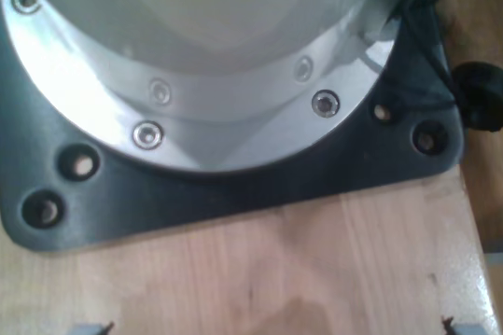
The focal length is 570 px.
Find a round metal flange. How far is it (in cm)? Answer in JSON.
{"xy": [107, 92], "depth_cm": 12.4}
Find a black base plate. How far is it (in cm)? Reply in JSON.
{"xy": [128, 198], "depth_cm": 17.6}
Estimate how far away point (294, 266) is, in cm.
18.4
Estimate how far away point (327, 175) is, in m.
0.18
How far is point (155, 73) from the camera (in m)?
0.10
